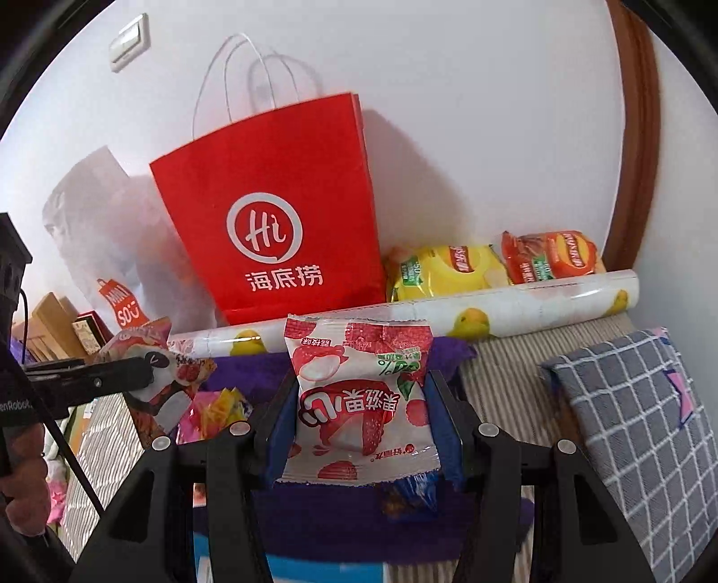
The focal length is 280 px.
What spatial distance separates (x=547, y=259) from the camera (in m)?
0.34

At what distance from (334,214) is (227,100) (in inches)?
9.43

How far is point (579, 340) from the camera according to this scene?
0.28 metres

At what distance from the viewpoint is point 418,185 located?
1.156 ft

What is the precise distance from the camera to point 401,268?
350mm

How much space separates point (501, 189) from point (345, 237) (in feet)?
0.84

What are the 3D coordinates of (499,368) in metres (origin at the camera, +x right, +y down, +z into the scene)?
(0.151, 0.071, 0.278)

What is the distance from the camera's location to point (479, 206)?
1.211ft

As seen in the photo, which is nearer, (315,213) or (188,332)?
(315,213)

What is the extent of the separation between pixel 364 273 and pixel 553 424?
264mm

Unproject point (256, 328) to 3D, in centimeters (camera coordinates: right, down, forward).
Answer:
(-12.3, 2.6, 29.6)

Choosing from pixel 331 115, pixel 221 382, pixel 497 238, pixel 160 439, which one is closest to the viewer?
pixel 160 439

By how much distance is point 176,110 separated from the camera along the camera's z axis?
0.25m

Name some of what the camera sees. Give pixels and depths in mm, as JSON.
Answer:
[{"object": "strawberry packet", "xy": [359, 399], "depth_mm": 102}]

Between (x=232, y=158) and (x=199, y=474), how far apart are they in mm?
254

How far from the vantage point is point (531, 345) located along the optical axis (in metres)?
0.29

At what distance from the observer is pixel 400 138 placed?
31.0 centimetres
